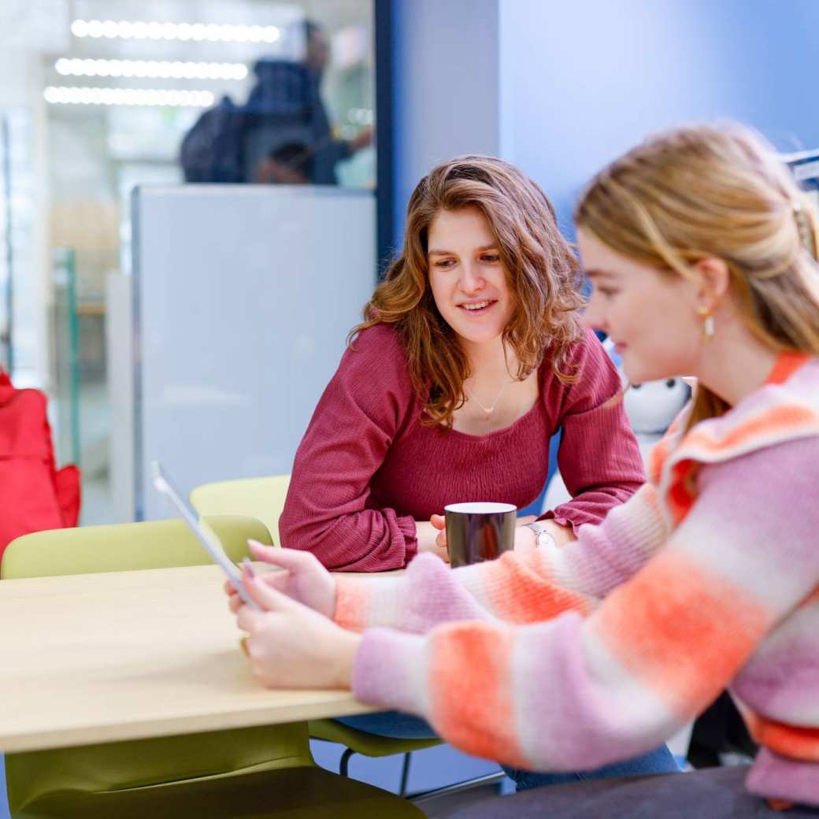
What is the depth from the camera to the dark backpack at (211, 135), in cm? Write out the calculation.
Edge pixels: (224, 96), (224, 183)
Actual span across the view ≈ 29.3 cm
Span in the image = 183 − 96 = 87 px
Focal length ≈ 1130 px
Distance = focal length × actual span / span in the image = 1130 × 29.3 / 87 = 380.6 cm
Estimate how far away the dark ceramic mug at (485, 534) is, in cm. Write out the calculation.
Edge pixels: (445, 533), (515, 533)
Actual span across the view ≈ 9.1 cm
Span in the image = 515 − 445 = 70 px
Distance = focal length × actual span / span in the image = 1130 × 9.1 / 70 = 146.9 cm
